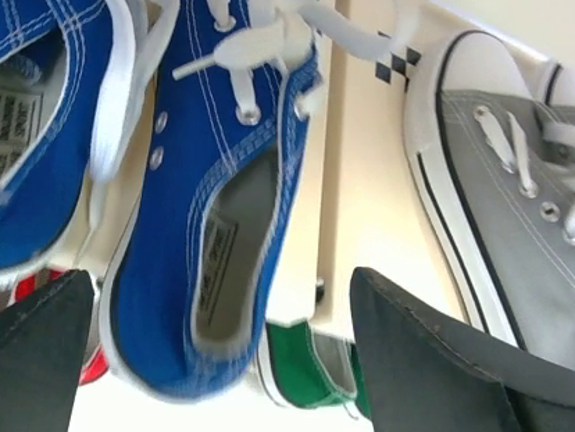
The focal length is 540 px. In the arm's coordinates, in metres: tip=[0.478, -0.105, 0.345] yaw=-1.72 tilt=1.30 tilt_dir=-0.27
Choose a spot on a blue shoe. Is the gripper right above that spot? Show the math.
Blue shoe: pixel (182, 309)
Going straight down, the gripper lands at: (180, 307)
Offset right in the image ≈ 0.001 m
Offset up in the image ≈ -0.001 m
Image right, in the arm's axes = (cos(yaw), sin(yaw)) = (cos(-1.72), sin(-1.72)) = (-0.149, -0.989)
Image up, in the arm's axes = (-sin(yaw), cos(yaw)) = (0.989, -0.149)
Move = offset right · image right + offset up · image up = 0.001 · (-0.149, -0.989) + (-0.001) · (0.989, -0.149) = (-0.001, -0.001) m
New position = tip + move = (0.478, -0.105) + (-0.001, -0.001) = (0.477, -0.106) m
Length of the move = √((-0.001)² + (-0.001)²) = 0.001 m
Lined up (within 0.02 m)? 0.001 < 0.02, so yes
